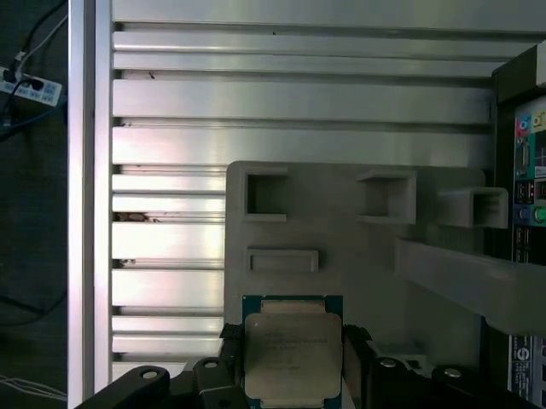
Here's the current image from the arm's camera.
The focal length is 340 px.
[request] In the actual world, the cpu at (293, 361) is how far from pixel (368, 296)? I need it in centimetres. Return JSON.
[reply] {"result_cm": 15.6}
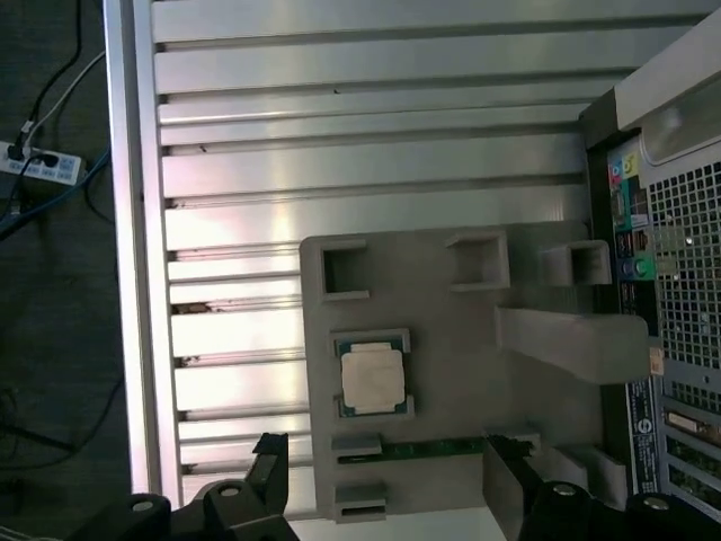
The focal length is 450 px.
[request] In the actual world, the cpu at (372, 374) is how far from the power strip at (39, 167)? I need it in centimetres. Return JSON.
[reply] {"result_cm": 119.7}
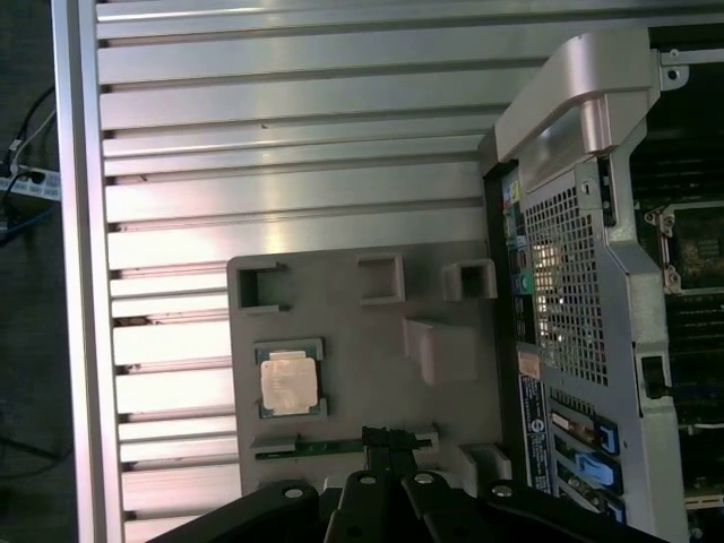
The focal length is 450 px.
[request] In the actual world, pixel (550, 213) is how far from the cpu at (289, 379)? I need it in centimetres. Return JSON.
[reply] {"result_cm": 22.4}
